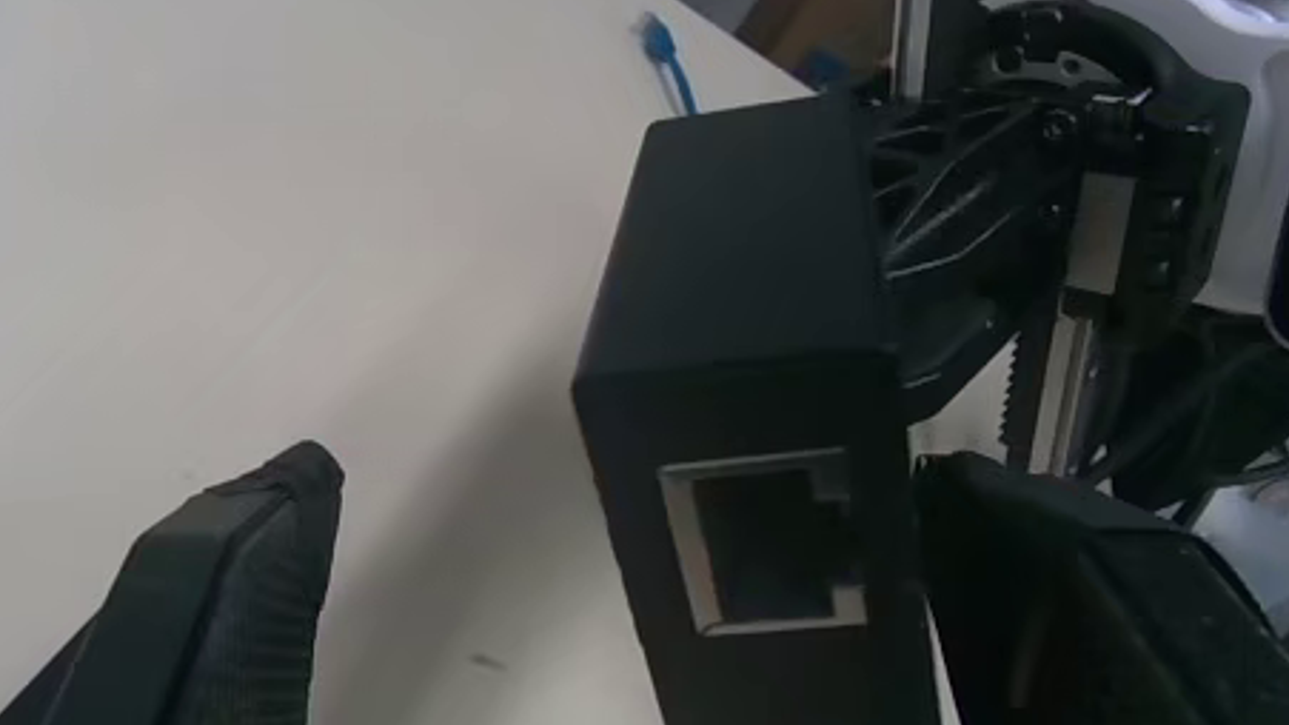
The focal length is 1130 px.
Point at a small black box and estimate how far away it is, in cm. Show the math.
Pixel: (737, 381)
Edges: (619, 561), (909, 518)
Apparent size = √((909 − 619)² + (561 − 518)²) = 293 px
Physical size ≈ 2.1 cm
Depth = focal length × physical size / apparent size = 1130 × 2.1 / 293 = 8.1 cm
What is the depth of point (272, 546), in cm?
8.4
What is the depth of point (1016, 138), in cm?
15.1
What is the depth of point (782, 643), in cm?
8.4
